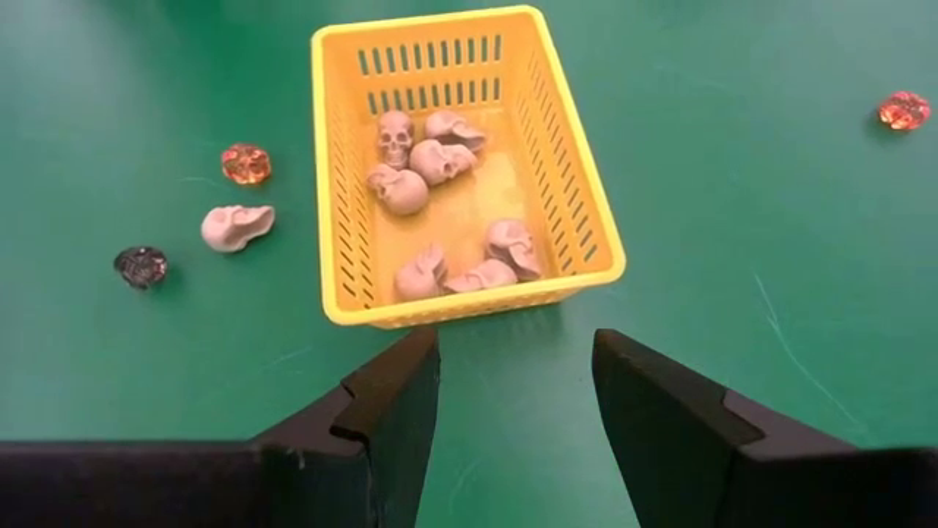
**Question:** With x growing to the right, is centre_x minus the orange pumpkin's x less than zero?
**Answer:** No.

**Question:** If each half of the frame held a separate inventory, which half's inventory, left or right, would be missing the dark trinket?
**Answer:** Right.

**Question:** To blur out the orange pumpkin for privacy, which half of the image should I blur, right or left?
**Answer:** Left.

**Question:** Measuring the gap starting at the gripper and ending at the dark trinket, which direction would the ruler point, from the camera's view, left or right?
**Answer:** Left.

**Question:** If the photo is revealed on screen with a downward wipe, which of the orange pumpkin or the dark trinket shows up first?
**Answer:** The orange pumpkin.

